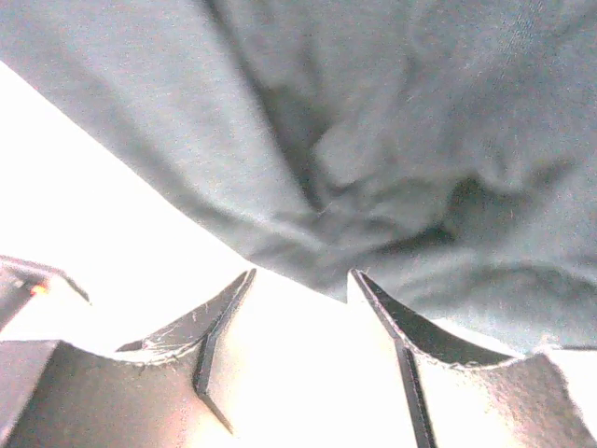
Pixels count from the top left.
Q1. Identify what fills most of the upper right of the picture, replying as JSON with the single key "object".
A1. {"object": "dark grey cloth"}

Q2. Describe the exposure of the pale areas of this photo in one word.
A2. Overexposed

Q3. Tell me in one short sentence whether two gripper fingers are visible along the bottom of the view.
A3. Yes, two gripper fingers are visible along the bottom.

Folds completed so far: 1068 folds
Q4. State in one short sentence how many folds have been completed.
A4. 1068 folds have been completed so far.

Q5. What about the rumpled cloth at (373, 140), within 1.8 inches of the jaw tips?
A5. no

